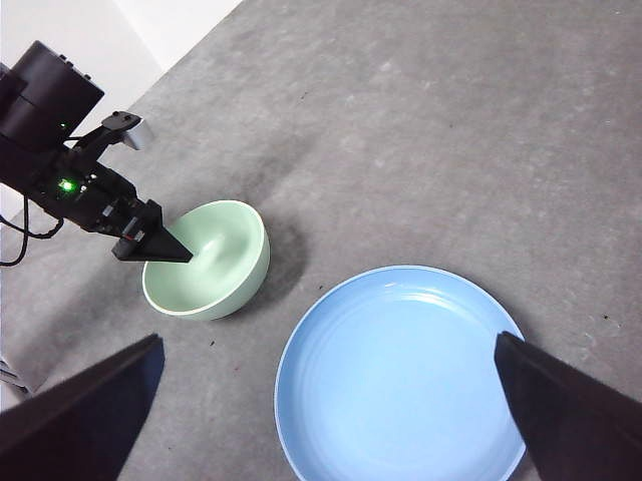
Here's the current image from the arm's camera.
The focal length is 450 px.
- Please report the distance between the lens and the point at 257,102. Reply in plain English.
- 67.4 cm, roughly.
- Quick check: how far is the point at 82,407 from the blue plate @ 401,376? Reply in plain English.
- Looks like 30.5 cm.
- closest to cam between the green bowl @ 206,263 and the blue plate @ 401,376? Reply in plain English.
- Going with the blue plate.
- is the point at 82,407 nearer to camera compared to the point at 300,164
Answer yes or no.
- yes
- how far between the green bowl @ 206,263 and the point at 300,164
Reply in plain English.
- I'd say 16.6 cm.
